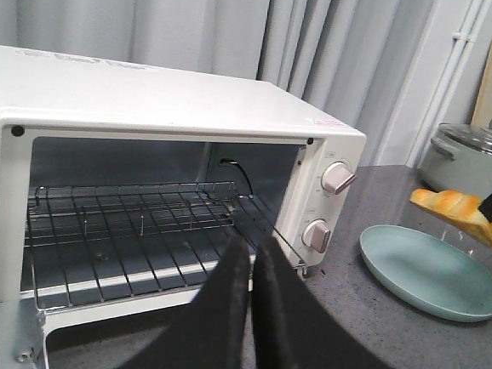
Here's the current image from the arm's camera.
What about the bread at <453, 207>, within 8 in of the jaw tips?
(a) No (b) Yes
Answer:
a
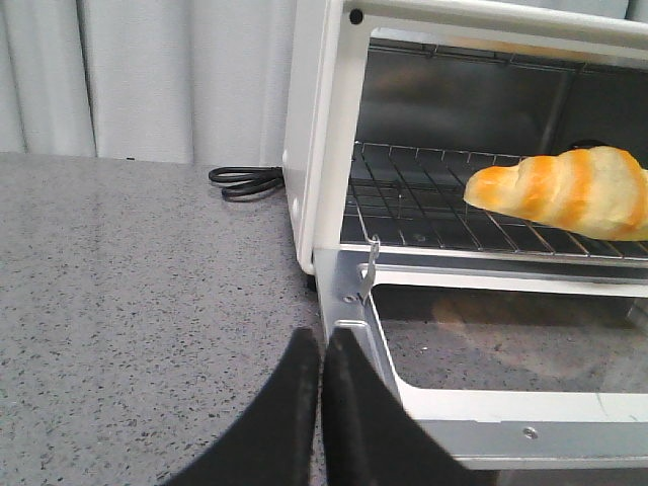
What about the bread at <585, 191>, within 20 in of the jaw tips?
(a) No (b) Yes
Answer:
b
